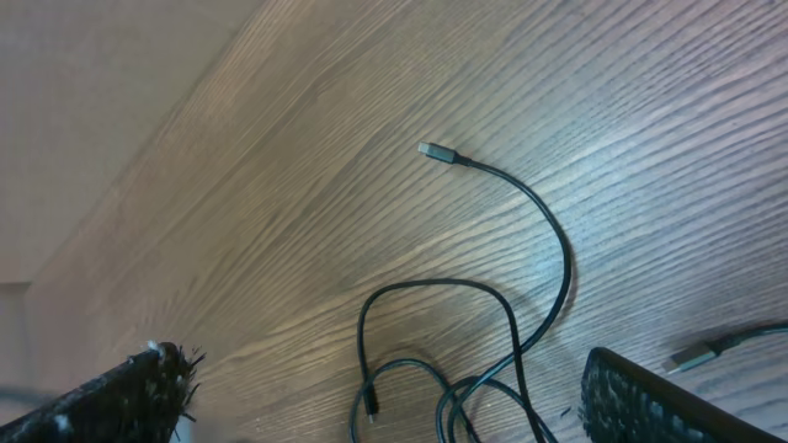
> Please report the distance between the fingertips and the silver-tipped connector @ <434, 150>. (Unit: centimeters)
around 27.2 centimetres
